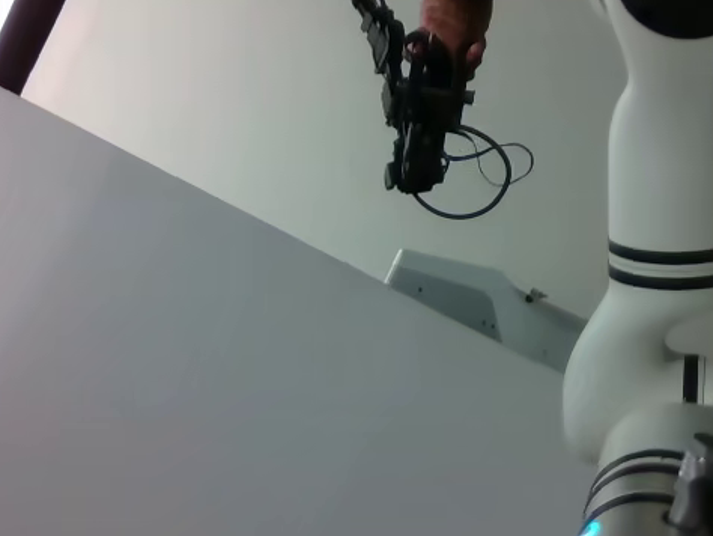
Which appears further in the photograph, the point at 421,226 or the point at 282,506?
the point at 421,226

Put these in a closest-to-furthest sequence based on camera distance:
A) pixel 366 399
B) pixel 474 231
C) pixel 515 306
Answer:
pixel 366 399 < pixel 515 306 < pixel 474 231

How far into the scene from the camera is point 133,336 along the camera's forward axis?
0.73 m

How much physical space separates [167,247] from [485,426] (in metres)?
0.28

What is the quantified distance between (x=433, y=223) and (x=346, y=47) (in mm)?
619

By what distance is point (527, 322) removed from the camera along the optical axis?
2.28 meters

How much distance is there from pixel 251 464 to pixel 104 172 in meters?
0.26

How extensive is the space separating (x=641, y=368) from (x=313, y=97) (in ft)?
7.98

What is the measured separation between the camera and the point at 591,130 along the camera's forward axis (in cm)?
267.4

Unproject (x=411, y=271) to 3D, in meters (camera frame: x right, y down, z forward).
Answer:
(0.145, 0.010, 2.419)

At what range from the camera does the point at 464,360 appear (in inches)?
27.40

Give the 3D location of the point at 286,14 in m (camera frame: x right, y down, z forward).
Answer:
(-0.221, -0.802, 2.909)

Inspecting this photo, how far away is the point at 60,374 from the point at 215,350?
128 mm

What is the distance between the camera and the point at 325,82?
112.87 inches

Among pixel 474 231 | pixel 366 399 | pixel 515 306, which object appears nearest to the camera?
pixel 366 399

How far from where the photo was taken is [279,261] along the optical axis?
72.1cm

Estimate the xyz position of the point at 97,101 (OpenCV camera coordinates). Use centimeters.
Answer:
(-86.1, -55.2, 304.0)

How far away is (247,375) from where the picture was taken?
2.343 feet

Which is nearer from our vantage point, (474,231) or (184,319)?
(184,319)

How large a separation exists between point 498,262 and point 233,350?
6.761 ft

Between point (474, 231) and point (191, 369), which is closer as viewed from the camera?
point (191, 369)

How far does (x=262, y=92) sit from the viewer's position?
9.553 feet

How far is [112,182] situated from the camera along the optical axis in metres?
0.74
